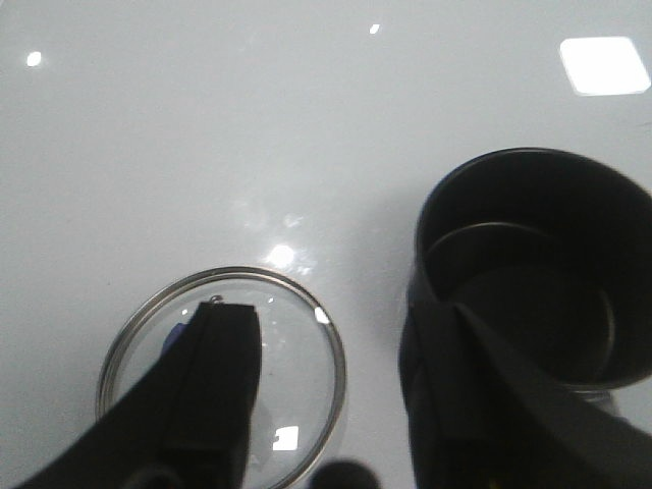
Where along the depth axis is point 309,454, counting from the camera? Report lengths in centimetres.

33.0 centimetres.

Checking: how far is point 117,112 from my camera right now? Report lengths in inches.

19.7 inches.

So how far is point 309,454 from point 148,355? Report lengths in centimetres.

13.7 centimetres.

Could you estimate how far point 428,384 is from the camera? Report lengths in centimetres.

9.1 centimetres.

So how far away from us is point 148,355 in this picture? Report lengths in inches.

14.5 inches.

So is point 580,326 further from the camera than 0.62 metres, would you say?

No.

